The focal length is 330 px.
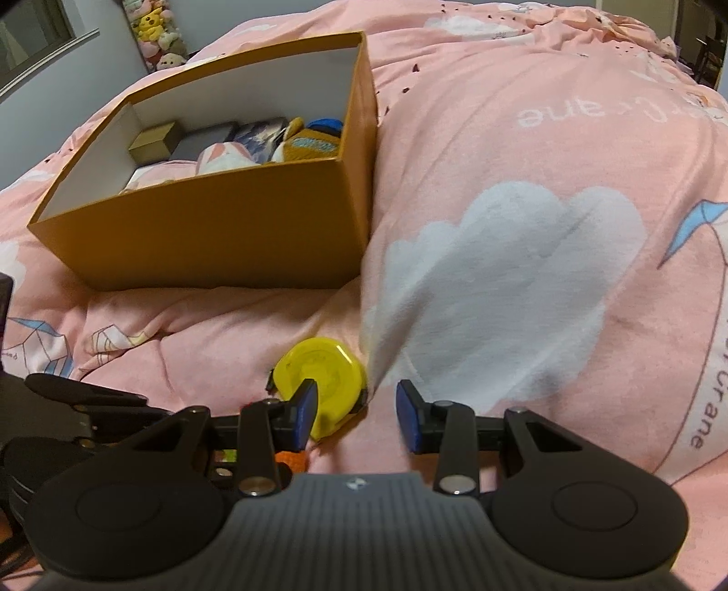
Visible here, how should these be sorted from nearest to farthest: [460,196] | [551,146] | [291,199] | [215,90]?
1. [551,146]
2. [460,196]
3. [291,199]
4. [215,90]

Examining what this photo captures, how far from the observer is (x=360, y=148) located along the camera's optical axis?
0.206 meters

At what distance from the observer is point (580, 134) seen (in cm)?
12.0

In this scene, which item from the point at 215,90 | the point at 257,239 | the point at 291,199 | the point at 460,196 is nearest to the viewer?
the point at 460,196

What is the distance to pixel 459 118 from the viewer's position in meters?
0.184

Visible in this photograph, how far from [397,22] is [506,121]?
52.7cm

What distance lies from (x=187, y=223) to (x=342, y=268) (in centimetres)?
11.1

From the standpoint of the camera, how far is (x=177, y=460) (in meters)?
0.060

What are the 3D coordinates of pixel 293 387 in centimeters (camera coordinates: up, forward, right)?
(-4.7, 20.8, -3.8)

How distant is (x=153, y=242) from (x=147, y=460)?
0.210 m

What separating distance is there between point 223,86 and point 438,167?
0.936ft

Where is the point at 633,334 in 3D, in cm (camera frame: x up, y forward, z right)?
(-0.8, 8.7, 9.2)

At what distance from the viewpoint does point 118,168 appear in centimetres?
31.2

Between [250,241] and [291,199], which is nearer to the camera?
[291,199]

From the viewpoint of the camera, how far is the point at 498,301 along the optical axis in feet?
0.455

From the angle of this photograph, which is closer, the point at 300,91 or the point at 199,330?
the point at 199,330

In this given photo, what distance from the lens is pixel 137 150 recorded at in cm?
32.2

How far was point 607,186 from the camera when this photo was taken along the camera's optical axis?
106 mm

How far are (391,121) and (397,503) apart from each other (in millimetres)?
294

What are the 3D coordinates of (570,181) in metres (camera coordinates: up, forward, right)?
(0.054, 0.117, 0.090)

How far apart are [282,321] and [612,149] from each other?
227mm

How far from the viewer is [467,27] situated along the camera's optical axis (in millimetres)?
464

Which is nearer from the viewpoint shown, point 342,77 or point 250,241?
point 250,241
